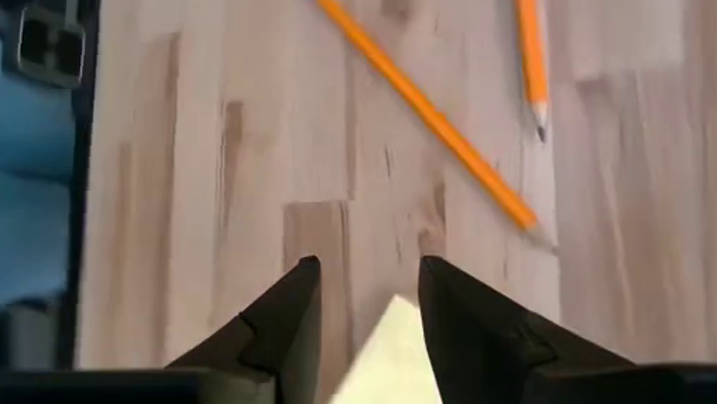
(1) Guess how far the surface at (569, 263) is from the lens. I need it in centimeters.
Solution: 17.9 cm
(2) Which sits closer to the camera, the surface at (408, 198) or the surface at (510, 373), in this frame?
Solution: The surface at (510, 373)
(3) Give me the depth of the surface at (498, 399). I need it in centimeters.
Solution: 6.9 cm
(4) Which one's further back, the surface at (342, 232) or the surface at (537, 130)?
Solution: The surface at (342, 232)
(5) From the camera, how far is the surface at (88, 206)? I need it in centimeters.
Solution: 32.5 cm
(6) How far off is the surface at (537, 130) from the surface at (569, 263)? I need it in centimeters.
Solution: 5.4 cm
